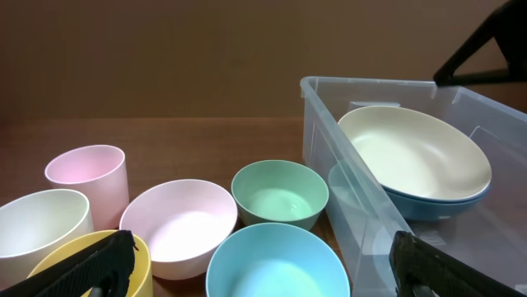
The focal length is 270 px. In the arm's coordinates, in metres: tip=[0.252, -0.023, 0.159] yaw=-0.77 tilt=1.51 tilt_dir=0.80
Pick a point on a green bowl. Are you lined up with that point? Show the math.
Green bowl: at (281, 194)
Spot straight below the gripper: below the picture
Gap right in the picture ≈ 0.034 m
Gap up in the picture ≈ 0.235 m
Picture right, in the arm's axes = (cos(yaw), sin(yaw)) = (cos(-0.77), sin(-0.77)) = (0.718, -0.696)
Picture up, in the arm's axes = (-sin(yaw), cos(yaw)) = (0.696, 0.718)
Move = gap right × picture right + gap up × picture up = 0.034 × (0.718, -0.696) + 0.235 × (0.696, 0.718) = (0.188, 0.145) m
New position = tip + move = (0.252, -0.023) + (0.188, 0.145) = (0.440, 0.122) m
Length of the move = √(0.188² + 0.145²) = 0.237 m
Lined up (within 0.02 m)? 0.237 ≥ 0.02, so no
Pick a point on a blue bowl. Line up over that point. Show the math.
Blue bowl: at (273, 261)
Spot straight below the gripper: below the picture
Gap right in the picture ≈ 0.020 m
Gap up in the picture ≈ 0.119 m
Picture right, in the arm's axes = (cos(yaw), sin(yaw)) = (cos(-0.77), sin(-0.77)) = (0.718, -0.696)
Picture up, in the arm's axes = (-sin(yaw), cos(yaw)) = (0.696, 0.718)
Move = gap right × picture right + gap up × picture up = 0.020 × (0.718, -0.696) + 0.119 × (0.696, 0.718) = (0.097, 0.072) m
New position = tip + move = (0.252, -0.023) + (0.097, 0.072) = (0.349, 0.049) m
Length of the move = √(0.097² + 0.072²) = 0.121 m
Lined up to begin with (within 0.02 m)? 0.121 ≥ 0.02, so no
